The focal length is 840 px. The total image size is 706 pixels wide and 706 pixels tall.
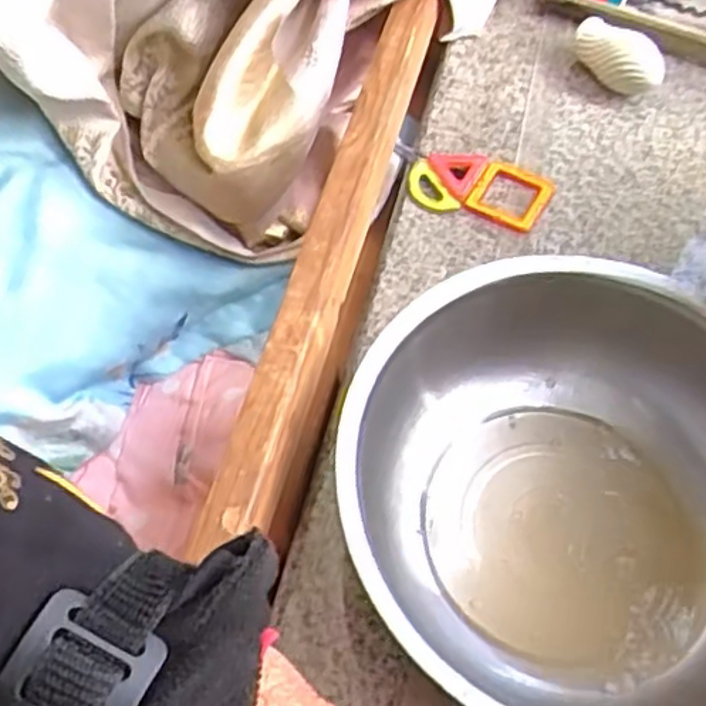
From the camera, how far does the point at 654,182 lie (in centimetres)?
66.1

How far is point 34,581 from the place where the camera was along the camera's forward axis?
0.755ft

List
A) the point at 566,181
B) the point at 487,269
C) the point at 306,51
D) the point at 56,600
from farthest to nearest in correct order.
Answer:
the point at 566,181 > the point at 306,51 > the point at 487,269 > the point at 56,600

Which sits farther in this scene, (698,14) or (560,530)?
(698,14)

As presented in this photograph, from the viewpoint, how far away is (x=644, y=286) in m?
0.49

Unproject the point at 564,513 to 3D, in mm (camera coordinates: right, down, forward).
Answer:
(131, 99, 517)

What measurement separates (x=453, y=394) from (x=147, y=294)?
0.28m

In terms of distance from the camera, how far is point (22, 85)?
2.046ft

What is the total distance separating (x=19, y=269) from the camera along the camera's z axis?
66.5 centimetres

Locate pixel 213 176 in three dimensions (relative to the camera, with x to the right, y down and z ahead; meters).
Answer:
(-0.104, -0.132, 0.631)

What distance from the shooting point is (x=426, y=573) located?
0.48 m

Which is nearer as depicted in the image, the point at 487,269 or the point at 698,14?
the point at 487,269

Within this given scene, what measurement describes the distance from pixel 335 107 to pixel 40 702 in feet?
1.93

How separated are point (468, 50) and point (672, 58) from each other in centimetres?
18.1

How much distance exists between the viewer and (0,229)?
0.66m

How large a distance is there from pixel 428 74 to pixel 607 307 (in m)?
0.34

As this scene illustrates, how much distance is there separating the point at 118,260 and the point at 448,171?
0.27 metres

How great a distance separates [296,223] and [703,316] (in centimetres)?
34.2

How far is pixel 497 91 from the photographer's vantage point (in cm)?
71.8

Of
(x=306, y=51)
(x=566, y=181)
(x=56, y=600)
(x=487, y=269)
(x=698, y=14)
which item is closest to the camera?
(x=56, y=600)

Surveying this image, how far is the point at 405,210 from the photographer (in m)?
0.65

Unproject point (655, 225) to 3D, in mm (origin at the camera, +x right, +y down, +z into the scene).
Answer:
(234, -99, 642)

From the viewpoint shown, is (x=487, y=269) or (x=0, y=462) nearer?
(x=0, y=462)
